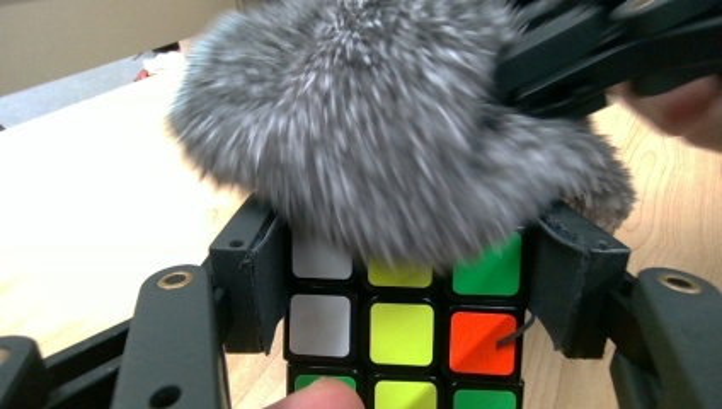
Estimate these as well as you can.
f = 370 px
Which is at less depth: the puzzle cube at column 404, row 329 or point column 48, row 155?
puzzle cube at column 404, row 329
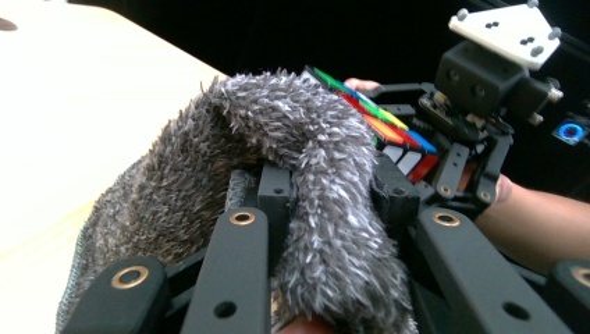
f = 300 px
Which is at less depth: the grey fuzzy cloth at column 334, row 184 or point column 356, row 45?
grey fuzzy cloth at column 334, row 184
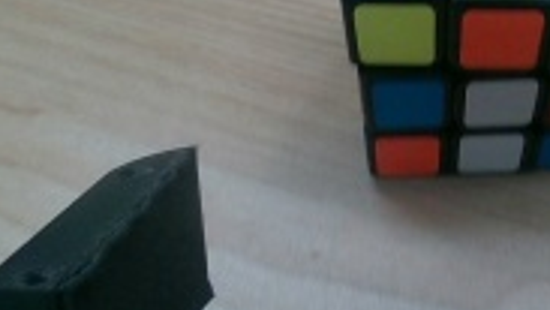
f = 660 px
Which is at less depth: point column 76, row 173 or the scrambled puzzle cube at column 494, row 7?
scrambled puzzle cube at column 494, row 7
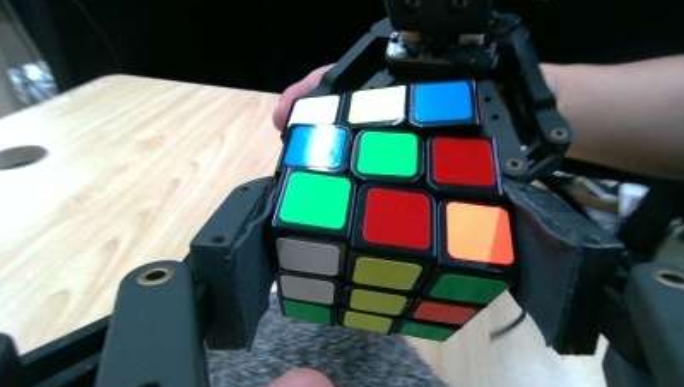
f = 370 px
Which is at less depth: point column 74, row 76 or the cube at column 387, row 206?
cube at column 387, row 206
